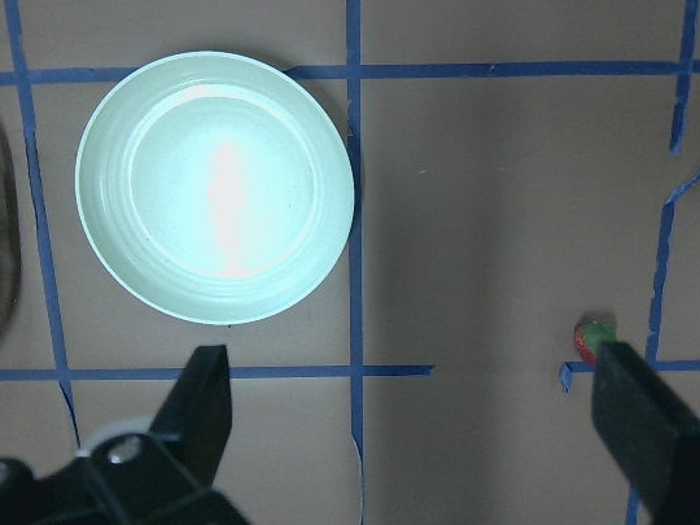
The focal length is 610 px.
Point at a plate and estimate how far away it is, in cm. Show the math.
Position in the image: (214, 180)
Edge pixels: (75, 187), (353, 187)
Size in the image = 353 - 75 = 278 px
True size: about 19.7 cm
Depth = focal length * true size / size in the image = 610 * 19.7 / 278 = 43.2 cm
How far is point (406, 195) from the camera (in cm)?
45.8
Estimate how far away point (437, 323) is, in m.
0.48
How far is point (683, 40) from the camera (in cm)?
43.2
